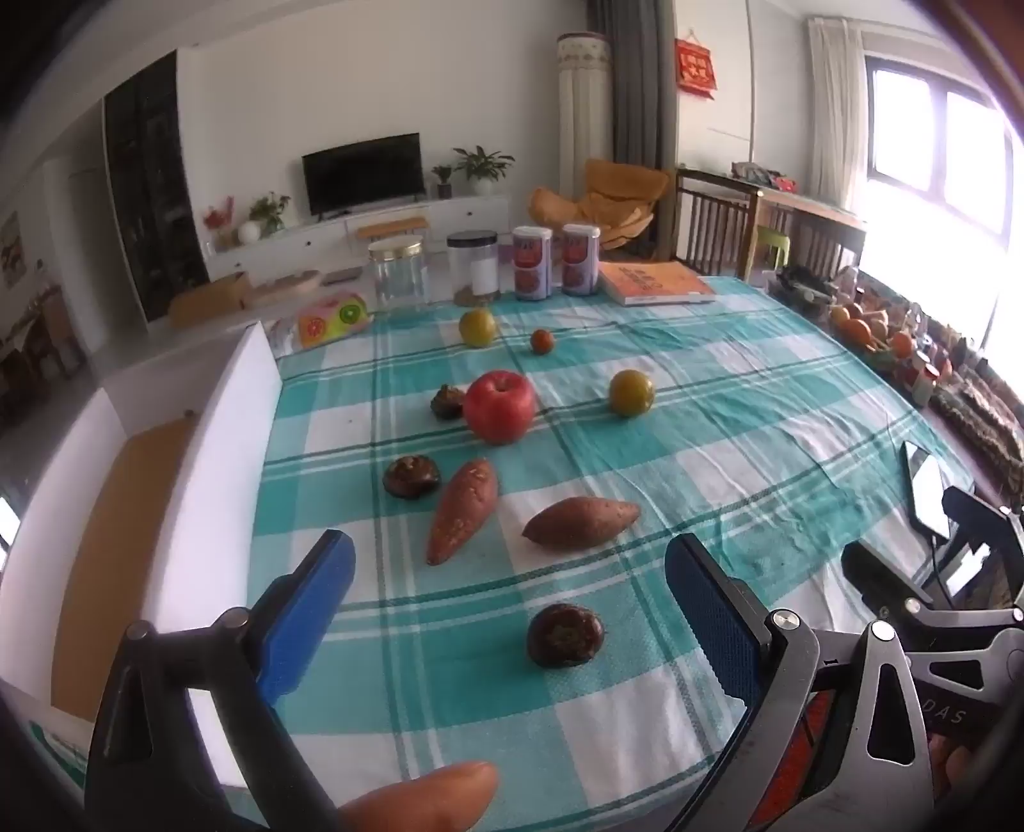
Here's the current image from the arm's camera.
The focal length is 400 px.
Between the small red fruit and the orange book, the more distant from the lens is the orange book.
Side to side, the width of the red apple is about 7 centimeters.
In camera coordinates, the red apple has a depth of 35 centimeters.
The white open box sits 25 centimeters from the camera.
